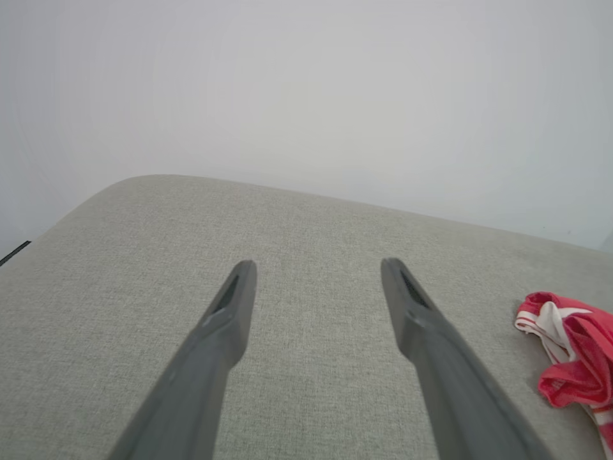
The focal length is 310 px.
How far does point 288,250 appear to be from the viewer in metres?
0.324

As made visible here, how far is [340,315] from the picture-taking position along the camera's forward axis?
25.8 centimetres

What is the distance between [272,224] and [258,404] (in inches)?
8.02

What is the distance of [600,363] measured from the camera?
204 millimetres

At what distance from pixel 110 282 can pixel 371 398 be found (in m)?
0.224

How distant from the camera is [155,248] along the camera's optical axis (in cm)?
30.5

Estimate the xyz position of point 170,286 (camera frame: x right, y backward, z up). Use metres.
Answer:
(-0.114, -0.266, -0.047)

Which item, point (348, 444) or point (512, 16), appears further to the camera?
point (512, 16)

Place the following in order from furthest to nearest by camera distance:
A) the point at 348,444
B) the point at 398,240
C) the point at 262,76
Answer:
the point at 262,76 > the point at 398,240 > the point at 348,444

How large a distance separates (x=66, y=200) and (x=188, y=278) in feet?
1.729

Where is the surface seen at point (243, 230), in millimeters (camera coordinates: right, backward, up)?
(-70, -346, -1)

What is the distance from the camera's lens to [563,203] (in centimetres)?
62.5

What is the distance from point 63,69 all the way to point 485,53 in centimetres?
67.9

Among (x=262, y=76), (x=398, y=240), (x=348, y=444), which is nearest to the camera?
(x=348, y=444)

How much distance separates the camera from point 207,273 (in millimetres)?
284

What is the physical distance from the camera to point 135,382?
0.197 metres

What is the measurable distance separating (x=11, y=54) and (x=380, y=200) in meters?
0.673

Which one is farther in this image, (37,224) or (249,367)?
(37,224)

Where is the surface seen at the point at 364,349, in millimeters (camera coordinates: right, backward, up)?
(44, -235, -90)

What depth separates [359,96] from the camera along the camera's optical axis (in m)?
0.515

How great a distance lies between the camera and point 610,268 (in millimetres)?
363

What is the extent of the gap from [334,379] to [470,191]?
1.762ft

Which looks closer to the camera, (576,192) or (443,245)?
(443,245)
